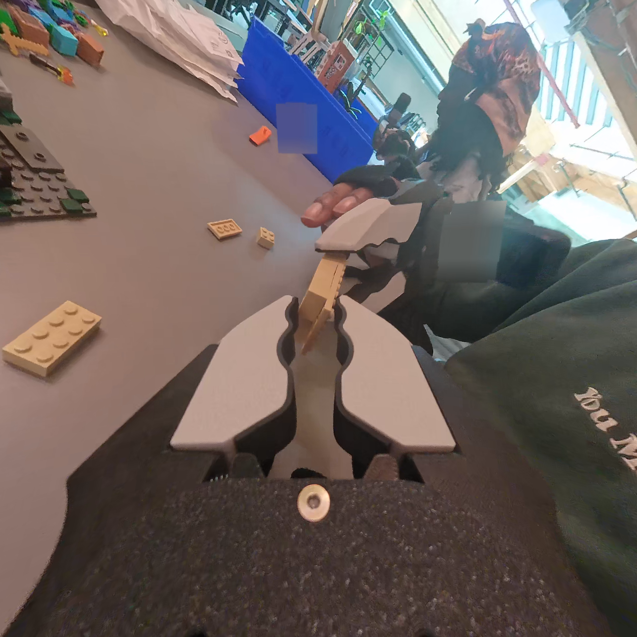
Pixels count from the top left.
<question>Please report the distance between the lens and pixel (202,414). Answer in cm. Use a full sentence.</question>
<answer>Pixel (202,414) has a depth from the camera of 6.9 cm.</answer>
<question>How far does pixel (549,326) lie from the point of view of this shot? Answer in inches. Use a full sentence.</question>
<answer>Looking through the camera, pixel (549,326) is about 10.8 in away.</answer>
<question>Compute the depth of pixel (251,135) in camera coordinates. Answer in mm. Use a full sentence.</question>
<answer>The range from the camera to pixel (251,135) is 406 mm.</answer>
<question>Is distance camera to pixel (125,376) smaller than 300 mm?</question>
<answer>Yes</answer>
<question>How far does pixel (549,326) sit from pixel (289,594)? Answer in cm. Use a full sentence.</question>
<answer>The estimated distance from pixel (549,326) to pixel (289,594) is 33.8 cm.</answer>
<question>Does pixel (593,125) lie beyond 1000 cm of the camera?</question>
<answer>No</answer>
